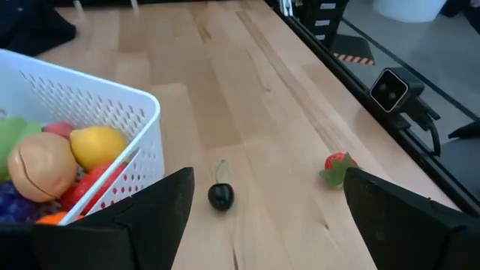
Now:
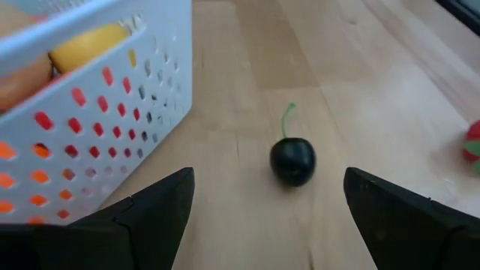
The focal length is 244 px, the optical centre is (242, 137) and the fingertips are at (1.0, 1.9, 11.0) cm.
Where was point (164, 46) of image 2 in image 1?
[148, 151]
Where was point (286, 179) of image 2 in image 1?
[217, 208]
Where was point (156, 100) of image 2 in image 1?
[145, 177]
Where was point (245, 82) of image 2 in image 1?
[194, 146]
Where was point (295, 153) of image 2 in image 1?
[221, 192]
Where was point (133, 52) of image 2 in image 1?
[135, 162]
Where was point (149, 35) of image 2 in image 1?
[142, 151]
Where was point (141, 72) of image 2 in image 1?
[138, 169]
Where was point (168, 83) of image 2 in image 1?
[151, 167]
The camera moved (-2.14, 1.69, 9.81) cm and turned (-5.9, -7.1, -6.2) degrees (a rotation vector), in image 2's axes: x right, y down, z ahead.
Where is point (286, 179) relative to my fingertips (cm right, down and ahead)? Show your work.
Match in image 1: (217, 208)
Lens distortion: small
Without the rotation = (217, 208) rotated by (5.9, 7.1, 6.2) degrees = (242, 180)
Shift in x = 242 − 286 = -44 px
Pixels from centre = 242 − 242 = 0 px
Depth = (focal length × move right − pixels from centre × move ahead) / shift = (244 × (-2.14) − 0 × 9.81) / (-44) = (-522.16 − 0) / (-44) = -522.16 / (-44) = 11.9 cm
Right of the camera = (x − centre x) × depth / focal length = (286 − 242) × 11.9 / 244 = 2.1 cm
Down from the camera = (y − centre y) × depth / focal length = (179 − 137) × 11.9 / 244 = 2.0 cm
From the fingertips = (right, down, depth) − fingertips = (2.1, 2.0, 11.9) − (1.0, 1.9, 11.0) = (1.1, 0.1, 0.9) cm
Between the fingers? maybe
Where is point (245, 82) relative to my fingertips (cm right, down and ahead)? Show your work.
Match in image 1: (194, 146)
Lens distortion: small
Without the rotation = (194, 146) rotated by (5.9, 7.1, 6.2) degrees = (225, 117)
Shift in y = 117 − 82 = 35 px
Pixels from centre = 117 − 137 = -20 px
Depth = (focal length × move down − pixels from centre × move ahead) / shift = (244 × 1.69 − (-20) × 9.81) / 35 = (412.36 − (-196.2)) / 35 = 608.56 / 35 = 17.4 cm
Right of the camera = (x − centre x) × depth / focal length = (245 − 242) × 17.4 / 244 = 0.2 cm
Down from the camera = (y − centre y) × depth / focal length = (82 − 137) × 17.4 / 244 = -3.9 cm
From the fingertips = (right, down, depth) − fingertips = (0.2, -3.9, 17.4) − (1.0, 1.9, 11.0) = (-0.8, -5.8, 6.4) cm
Between the fingers? no
